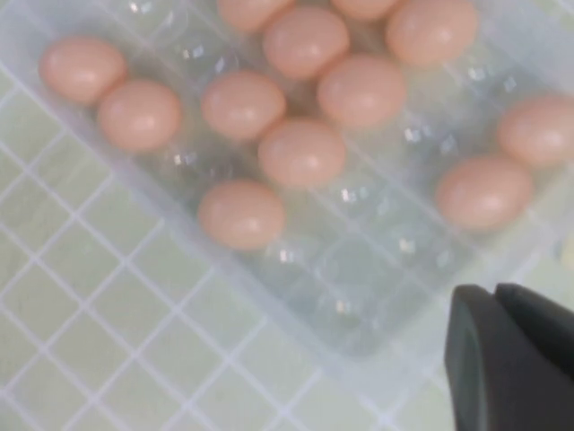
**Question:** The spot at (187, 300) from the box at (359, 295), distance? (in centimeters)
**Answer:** My estimate is 11.2 cm.

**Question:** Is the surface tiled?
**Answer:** Yes, it is.

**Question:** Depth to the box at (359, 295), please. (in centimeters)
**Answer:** Maybe 34.6 cm.

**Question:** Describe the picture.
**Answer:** A clear plastic tray partly filled with brown eggs sits on a pale green tiled surface, with a dark gripper at the lower right.

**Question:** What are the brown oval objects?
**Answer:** Eggs

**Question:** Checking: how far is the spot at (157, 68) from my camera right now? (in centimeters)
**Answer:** Depth: 36.3 cm.

